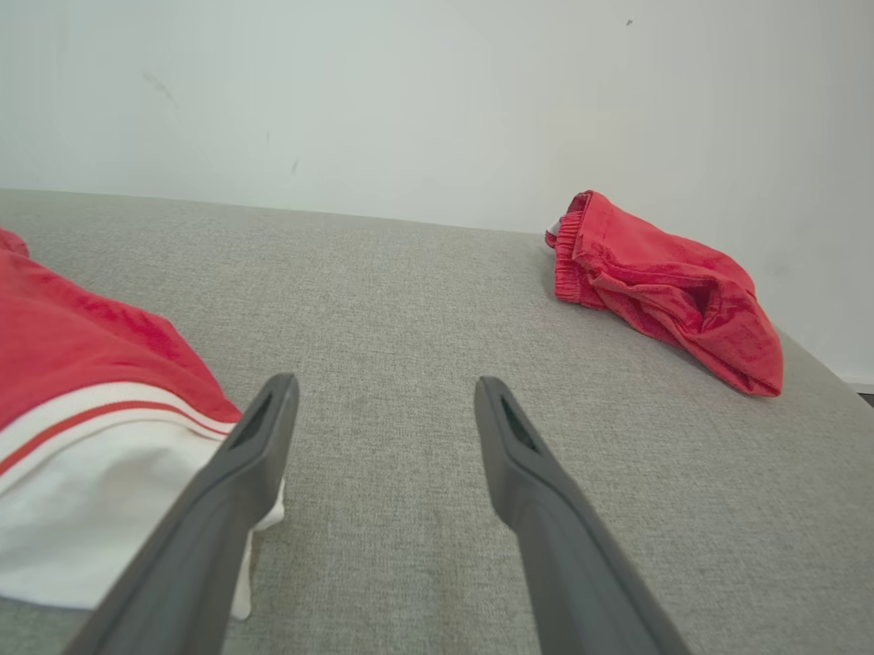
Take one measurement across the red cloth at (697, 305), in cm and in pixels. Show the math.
Actual size ≈ 14.7 cm
Edges: (558, 234), (780, 347)
Size in the image = √((780 − 558)² + (347 − 234)²) = 249 px
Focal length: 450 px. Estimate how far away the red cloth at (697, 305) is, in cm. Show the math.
Distance from the camera = focal length × actual size ÷ size in the image = 450 × 14.7 ÷ 249 = 26.6 cm
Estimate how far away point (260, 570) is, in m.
0.153
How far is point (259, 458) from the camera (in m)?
0.081
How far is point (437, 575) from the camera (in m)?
0.160
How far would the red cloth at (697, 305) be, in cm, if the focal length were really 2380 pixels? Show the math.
Distance from the camera = focal length × actual size ÷ size in the image = 2380 × 14.7 ÷ 249 = 140.5 cm
